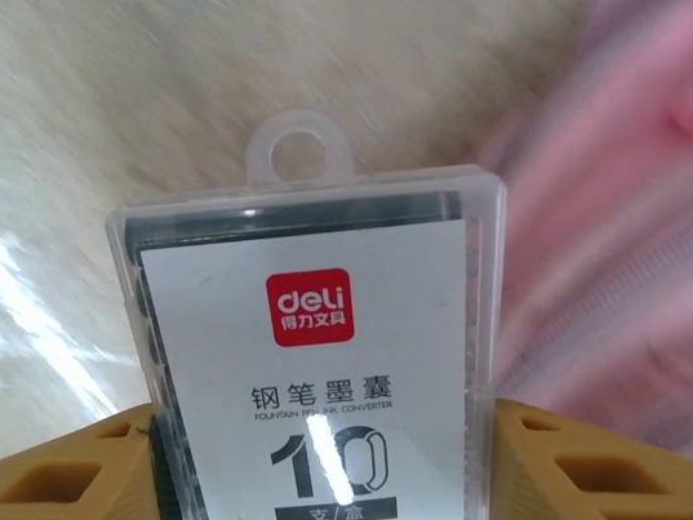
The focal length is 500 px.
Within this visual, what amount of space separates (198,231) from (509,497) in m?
0.064

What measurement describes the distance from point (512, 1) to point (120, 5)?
100 mm

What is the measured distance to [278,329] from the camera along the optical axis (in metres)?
0.077

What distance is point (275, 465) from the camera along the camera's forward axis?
0.085 m

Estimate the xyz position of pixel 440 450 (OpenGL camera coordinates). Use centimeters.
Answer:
(1.6, -3.2, -8.7)

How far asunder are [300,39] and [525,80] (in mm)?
70

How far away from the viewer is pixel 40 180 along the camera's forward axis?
0.362 feet

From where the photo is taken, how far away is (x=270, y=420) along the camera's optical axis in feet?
0.270

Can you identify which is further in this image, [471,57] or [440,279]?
[471,57]

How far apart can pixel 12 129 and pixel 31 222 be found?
22mm

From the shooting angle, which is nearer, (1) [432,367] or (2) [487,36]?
(1) [432,367]

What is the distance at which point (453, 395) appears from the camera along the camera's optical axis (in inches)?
3.27

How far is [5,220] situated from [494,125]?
0.435 ft

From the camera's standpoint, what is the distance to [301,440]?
84 millimetres

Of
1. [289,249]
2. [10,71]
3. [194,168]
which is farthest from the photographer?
[194,168]

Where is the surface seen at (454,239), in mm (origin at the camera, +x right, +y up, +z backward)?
(16, 3, -73)

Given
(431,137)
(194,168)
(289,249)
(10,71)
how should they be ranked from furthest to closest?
(431,137), (194,168), (10,71), (289,249)

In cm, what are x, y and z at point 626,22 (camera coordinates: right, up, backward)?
(7.9, 6.7, -14.3)

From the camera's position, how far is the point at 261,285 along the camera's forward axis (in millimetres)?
75

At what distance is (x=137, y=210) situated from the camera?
70mm

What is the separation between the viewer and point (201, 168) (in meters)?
0.123

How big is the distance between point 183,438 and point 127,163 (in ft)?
0.220
